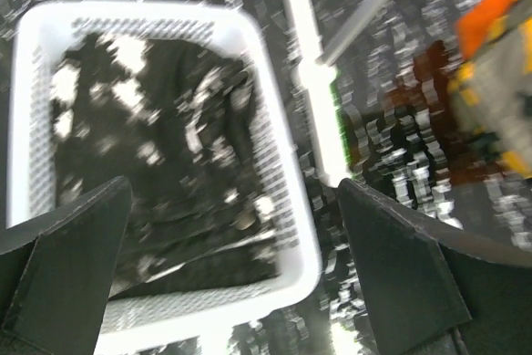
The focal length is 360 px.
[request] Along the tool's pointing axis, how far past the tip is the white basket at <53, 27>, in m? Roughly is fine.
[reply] 0.26 m
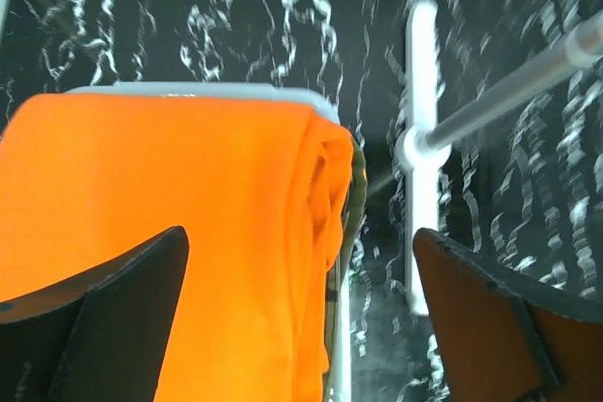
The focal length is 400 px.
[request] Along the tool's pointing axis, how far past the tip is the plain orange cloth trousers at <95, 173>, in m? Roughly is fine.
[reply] 0.12 m
